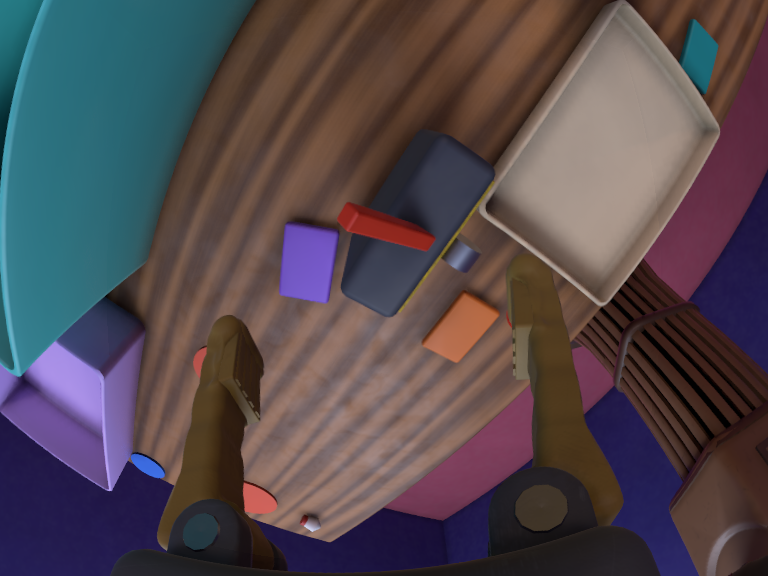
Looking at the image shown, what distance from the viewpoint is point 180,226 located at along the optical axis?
0.37 m

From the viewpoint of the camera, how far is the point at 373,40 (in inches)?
11.27

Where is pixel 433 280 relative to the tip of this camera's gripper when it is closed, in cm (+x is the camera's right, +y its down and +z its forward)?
(6.1, -2.0, 27.2)

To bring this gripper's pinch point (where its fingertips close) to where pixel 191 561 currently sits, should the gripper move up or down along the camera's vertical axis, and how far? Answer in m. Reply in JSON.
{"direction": "down", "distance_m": 0.033}

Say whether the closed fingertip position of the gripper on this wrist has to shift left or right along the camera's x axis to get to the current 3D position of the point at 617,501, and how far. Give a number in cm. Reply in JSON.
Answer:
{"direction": "right", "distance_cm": 4.4}

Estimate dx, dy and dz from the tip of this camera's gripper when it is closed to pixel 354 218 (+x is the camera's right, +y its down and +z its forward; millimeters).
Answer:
(-12, -48, 49)

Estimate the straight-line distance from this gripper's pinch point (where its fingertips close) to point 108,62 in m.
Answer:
0.23

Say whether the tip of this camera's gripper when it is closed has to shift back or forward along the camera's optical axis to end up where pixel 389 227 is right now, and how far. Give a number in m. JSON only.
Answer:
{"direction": "forward", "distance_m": 0.069}

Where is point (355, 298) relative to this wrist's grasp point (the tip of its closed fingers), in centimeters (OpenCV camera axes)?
(-1.8, -0.3, 12.8)

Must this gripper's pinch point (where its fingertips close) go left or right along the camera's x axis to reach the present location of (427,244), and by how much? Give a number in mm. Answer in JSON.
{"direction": "right", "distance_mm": 33}

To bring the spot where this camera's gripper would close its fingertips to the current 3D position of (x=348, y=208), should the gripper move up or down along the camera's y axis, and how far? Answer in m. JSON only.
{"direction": "up", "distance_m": 0.054}

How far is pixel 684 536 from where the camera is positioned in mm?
359

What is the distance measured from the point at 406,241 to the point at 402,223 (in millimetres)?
13

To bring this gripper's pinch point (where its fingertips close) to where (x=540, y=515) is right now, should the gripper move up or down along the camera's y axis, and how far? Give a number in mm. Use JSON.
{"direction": "down", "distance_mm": 26}

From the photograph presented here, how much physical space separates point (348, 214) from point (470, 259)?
0.397ft

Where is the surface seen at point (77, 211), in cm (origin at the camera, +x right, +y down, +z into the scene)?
(-23.5, -5.9, 19.5)

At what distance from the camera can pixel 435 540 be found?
6.272 ft

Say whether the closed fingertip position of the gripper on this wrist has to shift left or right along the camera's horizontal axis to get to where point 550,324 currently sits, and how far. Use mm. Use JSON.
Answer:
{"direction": "right", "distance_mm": 50}

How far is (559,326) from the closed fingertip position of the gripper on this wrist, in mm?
69
